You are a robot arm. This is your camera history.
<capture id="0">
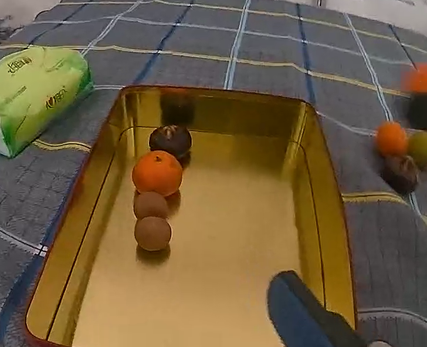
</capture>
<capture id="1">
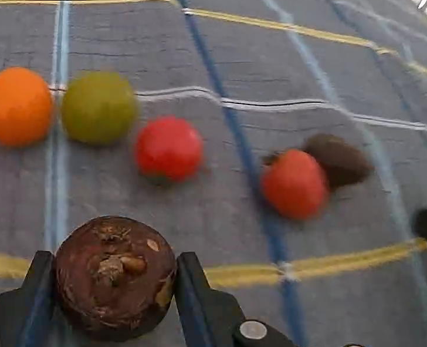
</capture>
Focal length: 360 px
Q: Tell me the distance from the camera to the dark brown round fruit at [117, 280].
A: 0.096 meters
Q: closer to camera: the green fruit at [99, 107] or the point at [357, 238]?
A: the green fruit at [99, 107]
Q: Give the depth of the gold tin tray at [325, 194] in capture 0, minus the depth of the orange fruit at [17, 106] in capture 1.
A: 0.121 meters
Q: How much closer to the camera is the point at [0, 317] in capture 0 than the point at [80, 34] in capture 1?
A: 0.034 meters
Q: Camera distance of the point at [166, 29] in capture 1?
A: 0.253 meters
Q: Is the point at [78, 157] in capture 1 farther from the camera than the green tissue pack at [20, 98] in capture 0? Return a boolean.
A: false
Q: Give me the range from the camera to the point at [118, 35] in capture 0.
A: 0.510 meters
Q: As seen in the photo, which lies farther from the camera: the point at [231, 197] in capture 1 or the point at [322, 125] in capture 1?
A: the point at [322, 125] in capture 1
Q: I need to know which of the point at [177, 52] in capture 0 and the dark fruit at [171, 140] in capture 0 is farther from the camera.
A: the point at [177, 52] in capture 0
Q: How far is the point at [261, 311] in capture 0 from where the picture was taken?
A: 0.225 meters
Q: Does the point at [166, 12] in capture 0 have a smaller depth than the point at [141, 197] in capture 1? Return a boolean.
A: false
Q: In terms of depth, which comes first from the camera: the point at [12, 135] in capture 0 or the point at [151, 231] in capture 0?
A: the point at [151, 231] in capture 0
